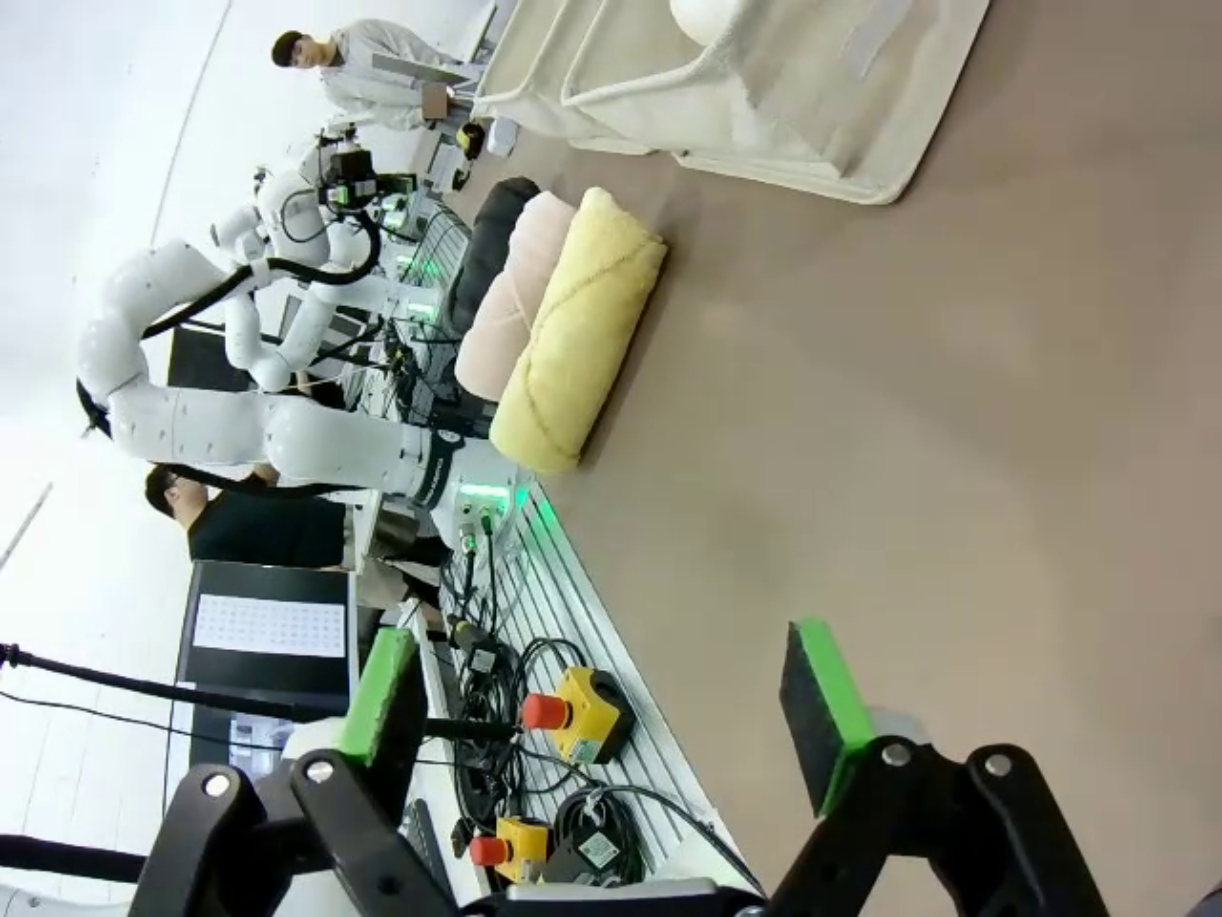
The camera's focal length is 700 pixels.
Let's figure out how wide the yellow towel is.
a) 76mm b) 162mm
a
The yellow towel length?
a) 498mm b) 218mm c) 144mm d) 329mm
b
